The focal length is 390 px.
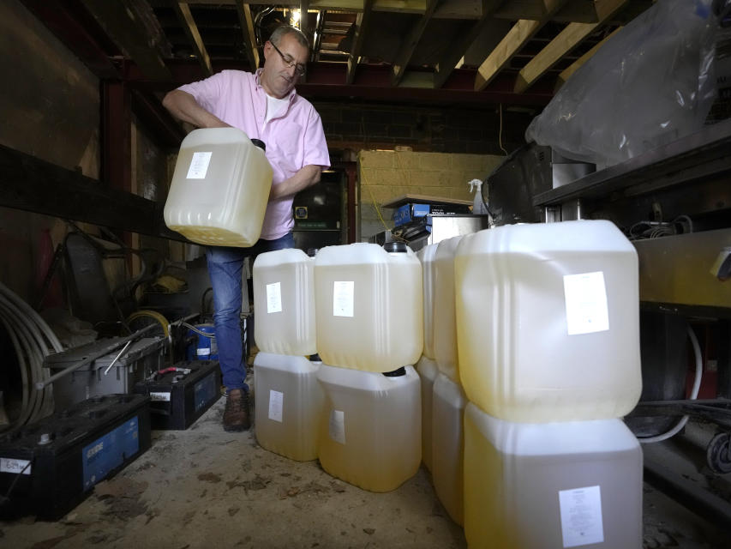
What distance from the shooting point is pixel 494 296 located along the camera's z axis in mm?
704

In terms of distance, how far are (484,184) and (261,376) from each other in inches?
78.2

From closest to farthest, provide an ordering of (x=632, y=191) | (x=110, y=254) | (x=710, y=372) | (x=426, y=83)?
(x=632, y=191)
(x=710, y=372)
(x=110, y=254)
(x=426, y=83)

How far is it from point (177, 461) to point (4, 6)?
8.81 feet

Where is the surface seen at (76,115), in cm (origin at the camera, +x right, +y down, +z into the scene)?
(-214, -118, 296)

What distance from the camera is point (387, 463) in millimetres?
1090

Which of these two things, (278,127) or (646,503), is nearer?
(646,503)

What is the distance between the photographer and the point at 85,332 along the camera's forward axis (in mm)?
1960

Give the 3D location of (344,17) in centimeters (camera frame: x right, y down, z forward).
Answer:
(-17, -217, 329)

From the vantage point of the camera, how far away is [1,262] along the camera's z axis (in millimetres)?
2138

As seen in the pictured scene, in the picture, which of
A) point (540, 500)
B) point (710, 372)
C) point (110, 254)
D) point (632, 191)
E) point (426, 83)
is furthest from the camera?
point (426, 83)

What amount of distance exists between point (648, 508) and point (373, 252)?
0.99m

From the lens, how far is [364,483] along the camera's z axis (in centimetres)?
112

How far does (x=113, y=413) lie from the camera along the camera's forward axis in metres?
1.23

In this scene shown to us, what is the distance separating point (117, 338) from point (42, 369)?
0.31 meters

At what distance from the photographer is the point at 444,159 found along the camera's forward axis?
4213 mm

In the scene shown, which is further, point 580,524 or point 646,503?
point 646,503

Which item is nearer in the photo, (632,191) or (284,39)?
(632,191)

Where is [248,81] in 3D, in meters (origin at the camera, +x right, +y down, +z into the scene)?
(-0.49, -0.82, 1.67)

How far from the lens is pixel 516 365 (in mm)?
682

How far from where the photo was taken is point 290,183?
162cm

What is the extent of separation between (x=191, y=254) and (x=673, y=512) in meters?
4.05

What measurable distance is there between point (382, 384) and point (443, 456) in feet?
0.80
